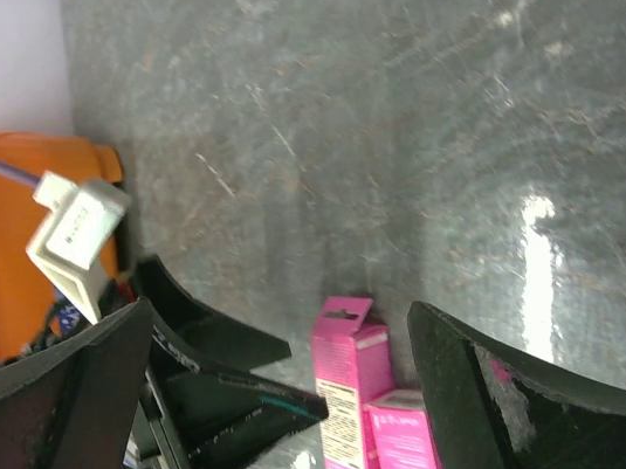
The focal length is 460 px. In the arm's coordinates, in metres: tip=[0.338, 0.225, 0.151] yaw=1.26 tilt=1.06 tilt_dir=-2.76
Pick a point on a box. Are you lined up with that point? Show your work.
Box: at (349, 344)
Going straight down, the gripper lands at: (478, 266)
Error right in the image ≈ -0.060 m
Error up in the image ≈ -0.051 m
Image right, in the arm's axes = (cos(yaw), sin(yaw)) = (cos(1.26), sin(1.26)) = (0.306, 0.952)
Image up, in the arm's axes = (-sin(yaw), cos(yaw)) = (-0.952, 0.306)
Move = error right × image right + error up × image up = -0.060 × (0.306, 0.952) + (-0.051) × (-0.952, 0.306) = (0.030, -0.073) m
Target = tip + move = (0.338, 0.225) + (0.030, -0.073) = (0.368, 0.152) m
Length of the move = √(0.030² + (-0.073)²) = 0.079 m
Lined up (within 0.02 m)? 0.079 ≥ 0.02, so no
